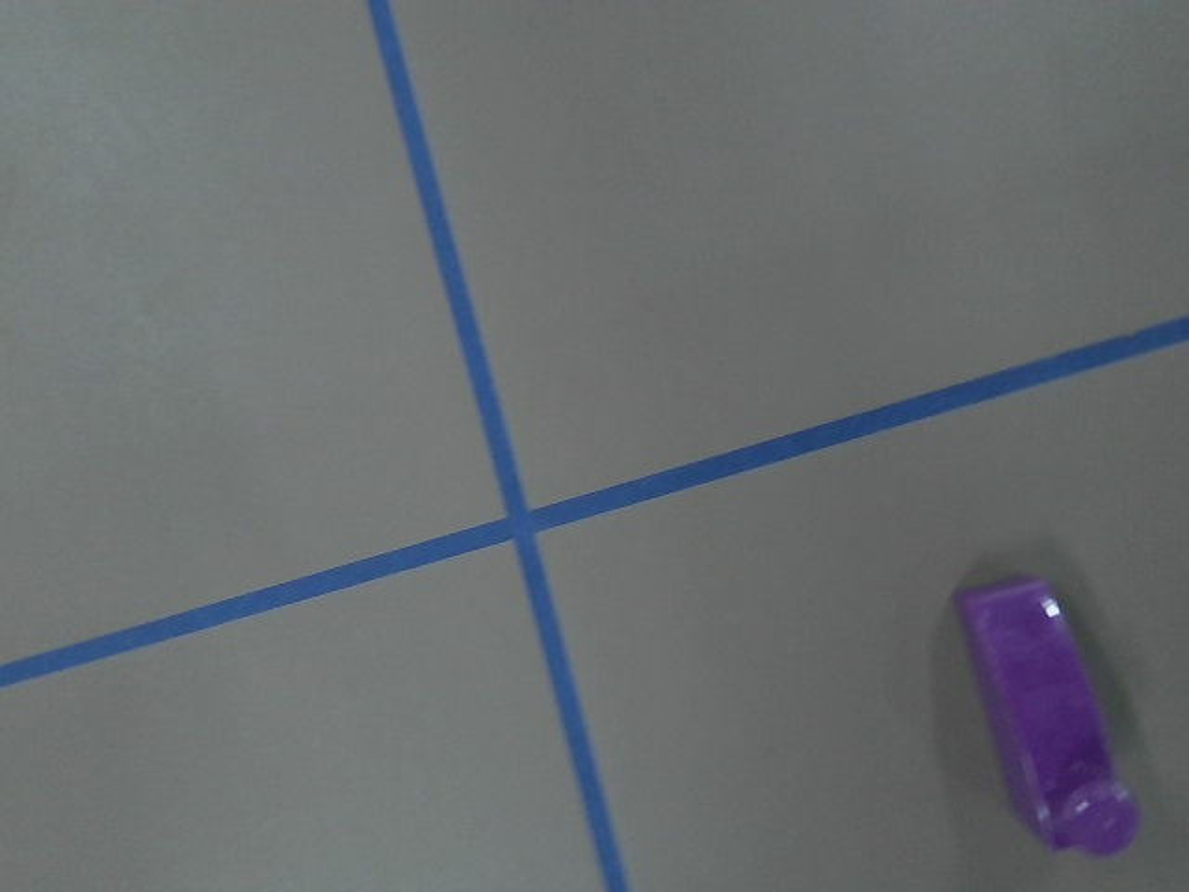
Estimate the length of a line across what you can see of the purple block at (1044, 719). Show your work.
True size ≈ 4.2 cm
Edges: (995, 738), (1096, 700)
Size in pixels = sqrt((1096 - 995)^2 + (738 - 700)^2) = 108 px
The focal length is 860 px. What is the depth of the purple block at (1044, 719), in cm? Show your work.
Distance from the camera = focal length * true size / size in pixels = 860 * 4.2 / 108 = 33.4 cm
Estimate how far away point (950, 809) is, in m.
0.36
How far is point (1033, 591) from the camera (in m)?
0.34
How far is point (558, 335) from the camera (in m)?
0.38
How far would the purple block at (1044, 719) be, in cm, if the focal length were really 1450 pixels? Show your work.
Distance from the camera = focal length * true size / size in pixels = 1450 * 4.2 / 108 = 56.4 cm
